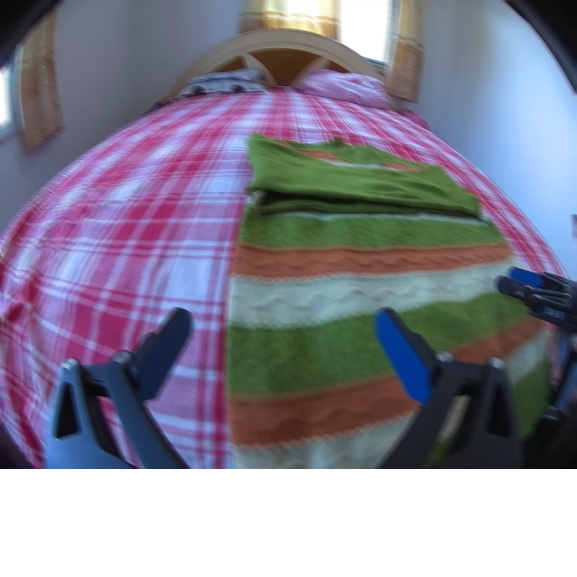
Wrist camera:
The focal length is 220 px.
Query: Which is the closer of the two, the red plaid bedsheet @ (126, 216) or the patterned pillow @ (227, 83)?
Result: The red plaid bedsheet.
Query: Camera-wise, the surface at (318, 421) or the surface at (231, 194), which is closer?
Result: The surface at (318, 421).
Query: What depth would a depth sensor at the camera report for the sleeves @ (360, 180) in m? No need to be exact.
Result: Roughly 0.28 metres.
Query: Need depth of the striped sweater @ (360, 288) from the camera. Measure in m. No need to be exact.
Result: Roughly 0.17 metres.
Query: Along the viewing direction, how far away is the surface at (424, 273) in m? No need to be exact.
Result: Roughly 0.18 metres.
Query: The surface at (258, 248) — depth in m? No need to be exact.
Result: Roughly 0.19 metres.
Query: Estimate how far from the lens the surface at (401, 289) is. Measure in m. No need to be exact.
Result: Roughly 0.17 metres.
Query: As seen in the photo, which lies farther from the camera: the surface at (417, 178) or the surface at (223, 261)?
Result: The surface at (417, 178).
